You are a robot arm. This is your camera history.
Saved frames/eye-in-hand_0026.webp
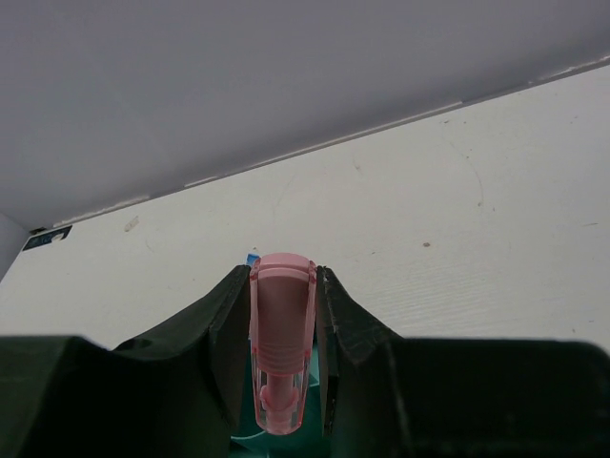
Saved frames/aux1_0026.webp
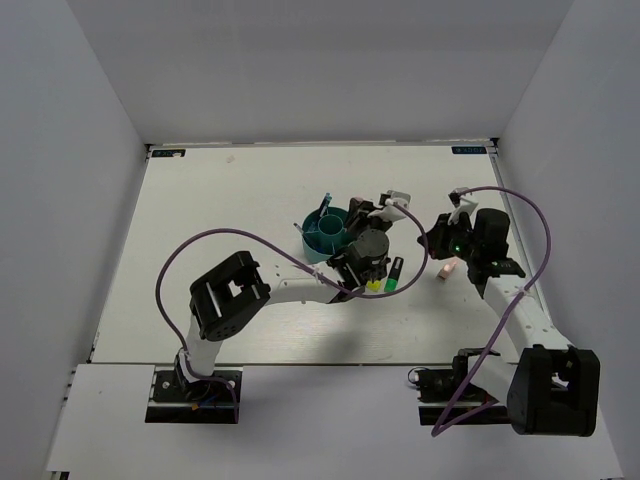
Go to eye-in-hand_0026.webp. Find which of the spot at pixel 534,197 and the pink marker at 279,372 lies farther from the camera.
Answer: The spot at pixel 534,197
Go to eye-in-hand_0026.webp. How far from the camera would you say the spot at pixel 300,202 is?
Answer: 504 mm
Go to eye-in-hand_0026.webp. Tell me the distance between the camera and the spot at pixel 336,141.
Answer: 589 mm
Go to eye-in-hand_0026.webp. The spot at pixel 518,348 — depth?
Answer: 33 mm
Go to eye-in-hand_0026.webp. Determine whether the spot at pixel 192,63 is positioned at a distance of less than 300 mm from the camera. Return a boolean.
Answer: False
